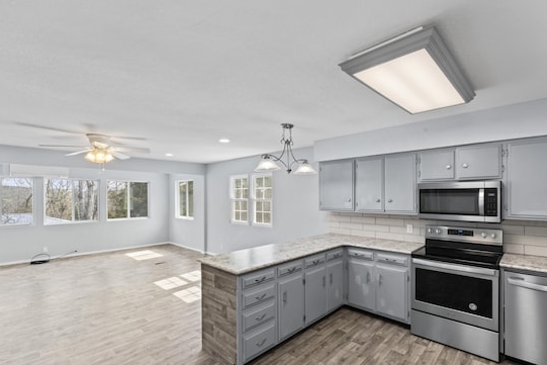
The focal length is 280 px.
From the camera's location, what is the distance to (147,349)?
281cm

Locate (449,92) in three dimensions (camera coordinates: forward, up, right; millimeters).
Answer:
(2127, 689, 1354)

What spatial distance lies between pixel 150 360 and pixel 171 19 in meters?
2.88

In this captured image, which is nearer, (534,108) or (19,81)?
(19,81)

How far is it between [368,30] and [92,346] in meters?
3.77

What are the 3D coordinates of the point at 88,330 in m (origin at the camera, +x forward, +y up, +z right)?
(3.22, -1.75, -2.19)

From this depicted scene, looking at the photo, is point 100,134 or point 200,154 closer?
point 100,134

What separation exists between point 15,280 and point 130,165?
296 cm

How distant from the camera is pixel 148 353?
8.98 ft

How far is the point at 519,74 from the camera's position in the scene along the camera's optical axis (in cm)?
210

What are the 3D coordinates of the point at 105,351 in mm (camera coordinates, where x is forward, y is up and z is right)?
(2780, -1733, -1717)

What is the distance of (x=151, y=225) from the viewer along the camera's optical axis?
8655 millimetres

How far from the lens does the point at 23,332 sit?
3.19m

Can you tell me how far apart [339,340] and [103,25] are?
3.35 metres

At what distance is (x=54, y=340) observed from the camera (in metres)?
3.00

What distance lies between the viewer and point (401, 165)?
353cm

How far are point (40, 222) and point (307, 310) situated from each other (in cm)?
708

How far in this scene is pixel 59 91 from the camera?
2402 millimetres

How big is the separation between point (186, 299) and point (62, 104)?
9.92ft

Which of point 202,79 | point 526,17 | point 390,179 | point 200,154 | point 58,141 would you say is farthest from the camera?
point 200,154

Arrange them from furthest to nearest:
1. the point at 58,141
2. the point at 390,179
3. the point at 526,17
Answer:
the point at 58,141 > the point at 390,179 > the point at 526,17

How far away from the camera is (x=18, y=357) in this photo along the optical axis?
268 centimetres

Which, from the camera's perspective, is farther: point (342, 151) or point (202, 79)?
point (342, 151)
